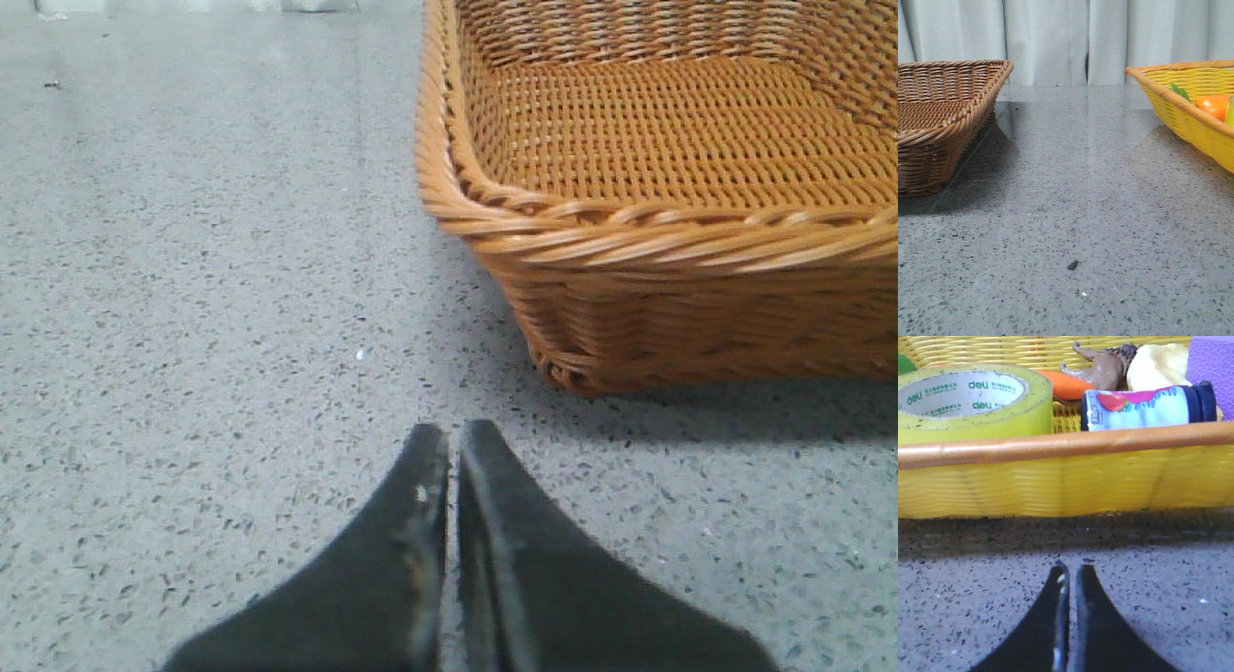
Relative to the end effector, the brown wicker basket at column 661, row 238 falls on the right.
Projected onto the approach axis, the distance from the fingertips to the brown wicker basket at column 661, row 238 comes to 3 cm.
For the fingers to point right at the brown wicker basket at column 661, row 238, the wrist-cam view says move up.
